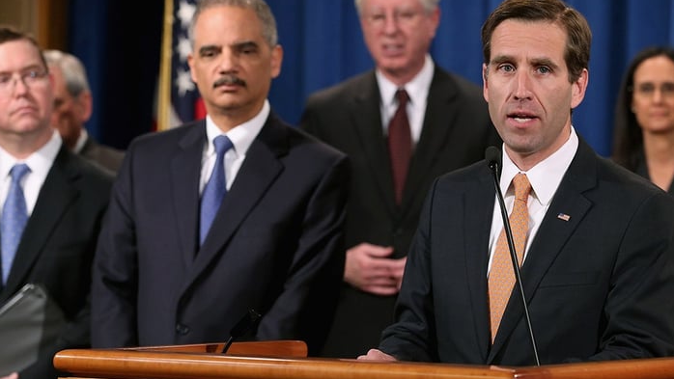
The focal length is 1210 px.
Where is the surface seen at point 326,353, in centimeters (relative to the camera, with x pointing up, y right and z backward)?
(-57, -4, -421)

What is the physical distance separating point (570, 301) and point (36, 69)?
233cm

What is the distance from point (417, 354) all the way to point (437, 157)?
5.18 feet

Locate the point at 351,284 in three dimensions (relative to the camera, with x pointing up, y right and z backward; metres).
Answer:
(-0.32, 0.05, -4.07)

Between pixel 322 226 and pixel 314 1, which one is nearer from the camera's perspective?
pixel 322 226

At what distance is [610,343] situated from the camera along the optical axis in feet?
7.75

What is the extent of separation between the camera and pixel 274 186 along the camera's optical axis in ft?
11.3

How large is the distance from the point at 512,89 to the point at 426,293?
48 centimetres

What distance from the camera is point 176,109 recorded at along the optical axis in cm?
578

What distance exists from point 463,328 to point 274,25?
156 centimetres

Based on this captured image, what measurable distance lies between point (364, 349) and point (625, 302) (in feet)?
6.03

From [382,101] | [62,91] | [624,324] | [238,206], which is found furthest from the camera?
[62,91]

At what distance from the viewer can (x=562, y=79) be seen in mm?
2534

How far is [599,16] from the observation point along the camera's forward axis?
5.18 meters

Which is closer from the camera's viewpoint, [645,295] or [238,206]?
[645,295]

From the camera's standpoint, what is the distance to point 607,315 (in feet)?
7.94

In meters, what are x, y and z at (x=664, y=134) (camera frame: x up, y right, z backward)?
(0.20, 1.19, -4.39)

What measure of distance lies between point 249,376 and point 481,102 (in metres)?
2.37

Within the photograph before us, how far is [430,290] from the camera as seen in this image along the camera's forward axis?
2.64 meters

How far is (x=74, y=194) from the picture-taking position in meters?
4.00

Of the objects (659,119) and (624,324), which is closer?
(624,324)

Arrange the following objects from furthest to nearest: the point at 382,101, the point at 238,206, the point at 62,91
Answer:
the point at 62,91 → the point at 382,101 → the point at 238,206

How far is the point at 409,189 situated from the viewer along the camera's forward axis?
4080 mm
